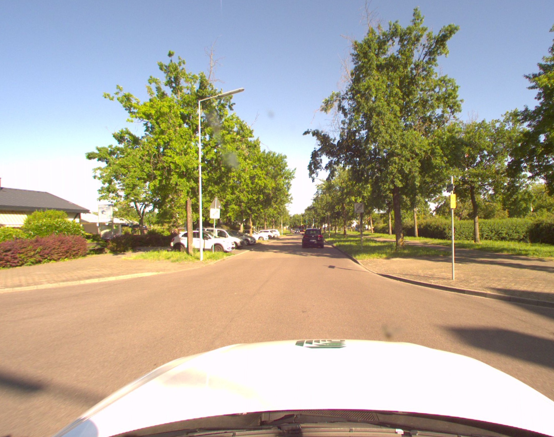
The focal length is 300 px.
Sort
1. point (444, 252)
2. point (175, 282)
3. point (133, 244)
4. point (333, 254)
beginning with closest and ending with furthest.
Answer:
point (175, 282) → point (444, 252) → point (333, 254) → point (133, 244)

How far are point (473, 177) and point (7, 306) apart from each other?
22766 mm

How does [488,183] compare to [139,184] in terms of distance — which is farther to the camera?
[488,183]

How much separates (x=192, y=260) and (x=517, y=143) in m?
16.4

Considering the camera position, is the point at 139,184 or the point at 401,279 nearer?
the point at 401,279

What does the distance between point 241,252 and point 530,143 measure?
702 inches

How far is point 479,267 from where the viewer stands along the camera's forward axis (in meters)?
9.95

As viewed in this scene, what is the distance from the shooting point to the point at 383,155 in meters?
14.9

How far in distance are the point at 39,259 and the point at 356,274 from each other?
14.5m

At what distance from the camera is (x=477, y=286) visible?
7.05 metres

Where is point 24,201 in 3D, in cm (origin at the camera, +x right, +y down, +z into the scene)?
(-1794, -117, 2464)

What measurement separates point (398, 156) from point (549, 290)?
8.36 metres

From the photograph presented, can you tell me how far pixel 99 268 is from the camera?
14.1 meters

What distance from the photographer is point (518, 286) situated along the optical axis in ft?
22.5

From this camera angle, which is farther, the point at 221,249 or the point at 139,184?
the point at 221,249

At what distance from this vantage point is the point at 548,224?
75.5 ft

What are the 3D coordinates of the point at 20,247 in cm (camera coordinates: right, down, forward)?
(-1093, 124, 1473)

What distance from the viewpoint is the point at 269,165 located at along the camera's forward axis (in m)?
33.6

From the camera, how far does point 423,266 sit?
11151mm

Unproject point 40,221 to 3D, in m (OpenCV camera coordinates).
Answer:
(-15.29, 0.22, 22.25)

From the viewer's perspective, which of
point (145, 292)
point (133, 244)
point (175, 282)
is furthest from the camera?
point (133, 244)

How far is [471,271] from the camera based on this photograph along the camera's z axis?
9.19 metres

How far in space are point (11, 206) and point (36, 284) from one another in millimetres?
15837
